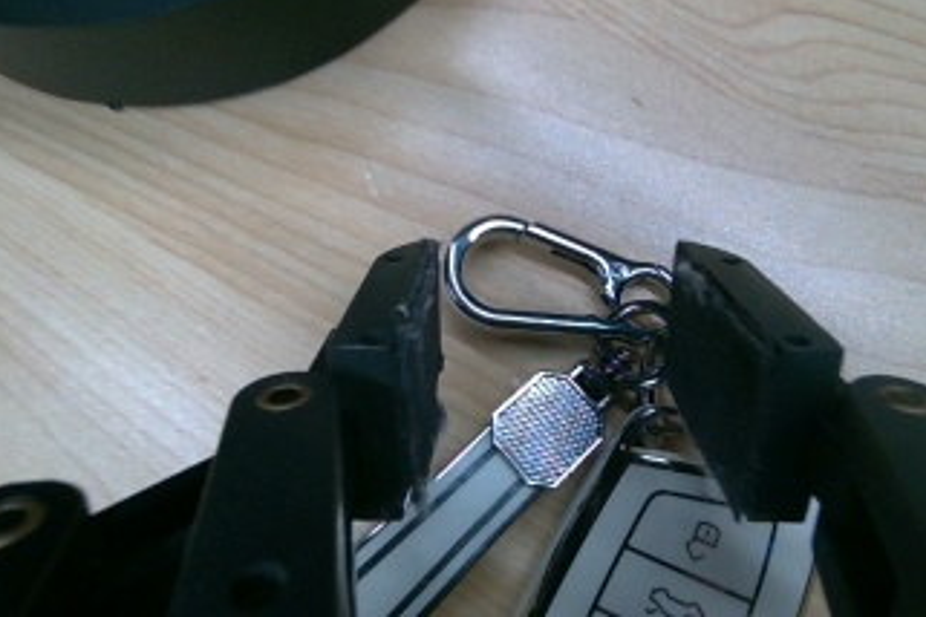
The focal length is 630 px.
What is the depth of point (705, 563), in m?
0.10
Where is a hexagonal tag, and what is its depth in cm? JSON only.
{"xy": [546, 428], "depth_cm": 10.8}
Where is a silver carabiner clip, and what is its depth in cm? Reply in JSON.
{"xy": [538, 232], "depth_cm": 12.3}
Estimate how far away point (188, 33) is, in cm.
10.8
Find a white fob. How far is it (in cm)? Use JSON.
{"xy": [679, 543], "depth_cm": 10.1}
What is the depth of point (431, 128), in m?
0.13
